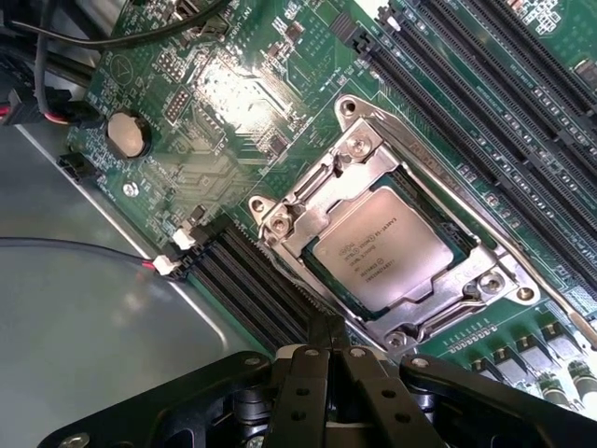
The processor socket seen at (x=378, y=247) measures 4.3 cm across.
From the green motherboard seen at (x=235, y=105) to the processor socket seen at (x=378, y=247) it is 8.1 cm.
